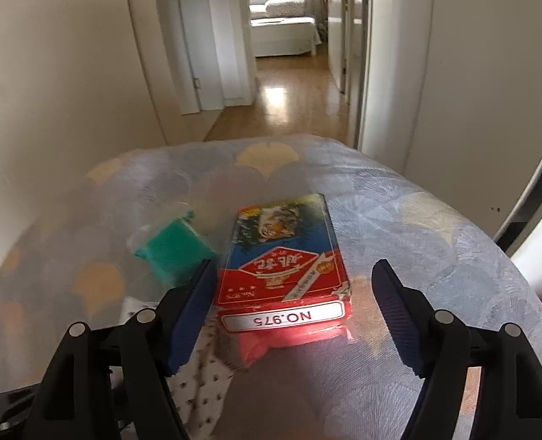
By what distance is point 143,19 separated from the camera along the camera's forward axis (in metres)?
0.66

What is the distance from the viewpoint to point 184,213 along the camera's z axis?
193 mm

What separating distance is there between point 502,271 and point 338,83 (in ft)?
7.97

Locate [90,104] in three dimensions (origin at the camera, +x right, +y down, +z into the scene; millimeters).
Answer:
(-537, -316, 568)

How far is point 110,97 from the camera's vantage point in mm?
641

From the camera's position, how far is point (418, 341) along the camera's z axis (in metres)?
0.06

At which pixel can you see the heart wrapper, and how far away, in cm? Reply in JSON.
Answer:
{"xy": [205, 395], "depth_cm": 9.9}

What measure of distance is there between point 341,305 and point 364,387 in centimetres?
5.5

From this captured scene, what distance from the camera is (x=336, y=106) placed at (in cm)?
189.6

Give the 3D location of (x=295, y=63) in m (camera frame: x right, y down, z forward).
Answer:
(0.259, -1.871, 2.708)

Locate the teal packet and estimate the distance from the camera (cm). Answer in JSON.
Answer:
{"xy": [173, 253], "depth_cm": 14.7}

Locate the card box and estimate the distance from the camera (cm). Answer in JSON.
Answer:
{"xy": [281, 255], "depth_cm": 11.8}

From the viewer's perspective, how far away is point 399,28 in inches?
20.15

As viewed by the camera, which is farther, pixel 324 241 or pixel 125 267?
pixel 125 267

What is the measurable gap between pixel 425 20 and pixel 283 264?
2.605 ft

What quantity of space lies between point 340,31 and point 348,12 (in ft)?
1.13

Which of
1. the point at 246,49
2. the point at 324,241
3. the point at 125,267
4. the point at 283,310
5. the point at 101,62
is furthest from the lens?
the point at 246,49

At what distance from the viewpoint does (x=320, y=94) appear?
2054 millimetres

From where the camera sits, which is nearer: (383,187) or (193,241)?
(193,241)

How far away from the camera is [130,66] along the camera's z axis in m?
0.69
